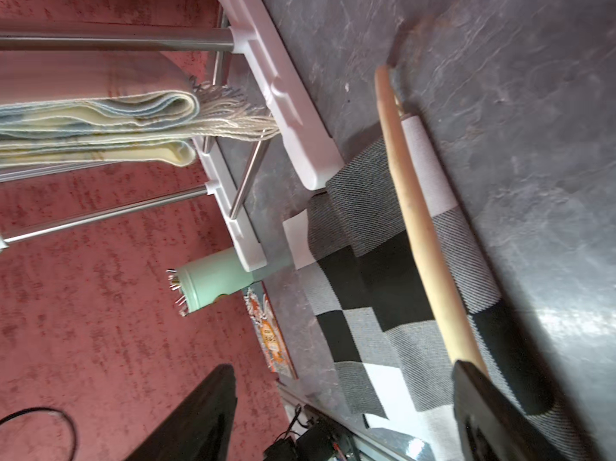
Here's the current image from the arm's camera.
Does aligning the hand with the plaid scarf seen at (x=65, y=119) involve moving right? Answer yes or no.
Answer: No
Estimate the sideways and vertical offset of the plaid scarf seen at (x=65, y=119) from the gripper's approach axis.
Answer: 9.0 inches left, then 1.8 inches up
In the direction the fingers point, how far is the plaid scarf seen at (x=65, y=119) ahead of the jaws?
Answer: 7.2 inches
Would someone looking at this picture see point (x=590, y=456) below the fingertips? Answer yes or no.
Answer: Yes
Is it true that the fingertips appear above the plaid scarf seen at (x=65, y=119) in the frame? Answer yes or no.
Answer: No
